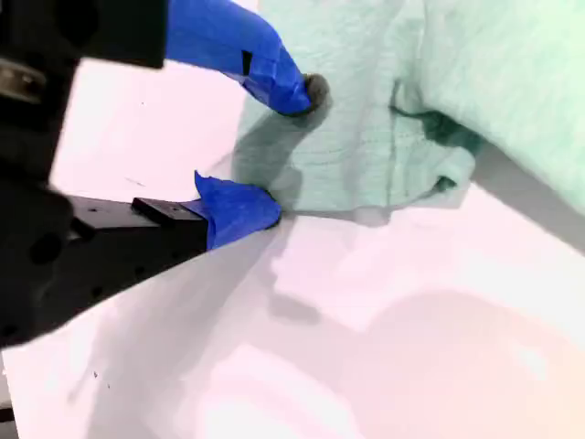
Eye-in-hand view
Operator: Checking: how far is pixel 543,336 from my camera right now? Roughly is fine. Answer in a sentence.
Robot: It's roughly 9 centimeters from the lens.
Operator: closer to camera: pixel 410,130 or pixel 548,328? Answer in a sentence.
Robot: The nearer one is pixel 548,328.
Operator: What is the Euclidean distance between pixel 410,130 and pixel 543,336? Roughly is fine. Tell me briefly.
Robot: Just about 7 centimeters.
